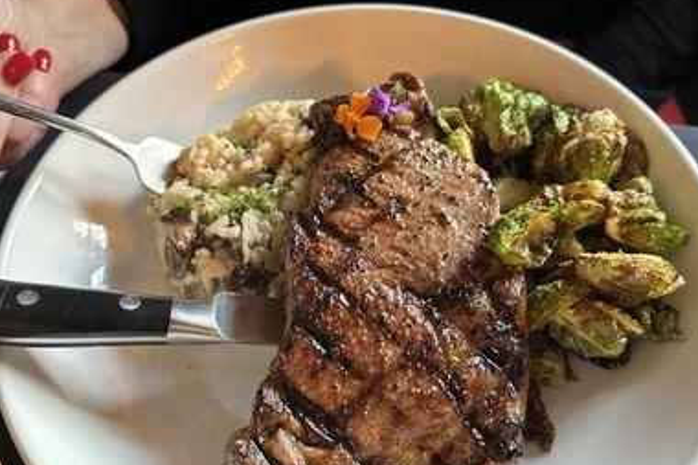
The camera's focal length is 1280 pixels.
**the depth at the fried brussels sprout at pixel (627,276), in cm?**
47 cm

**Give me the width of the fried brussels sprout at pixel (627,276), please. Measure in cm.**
2 cm

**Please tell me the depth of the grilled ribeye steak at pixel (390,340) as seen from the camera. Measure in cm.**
45 cm

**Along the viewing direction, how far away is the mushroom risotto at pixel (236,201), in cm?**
52 cm

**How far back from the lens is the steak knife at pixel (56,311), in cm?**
46 cm

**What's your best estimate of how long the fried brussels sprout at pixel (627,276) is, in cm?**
4 cm

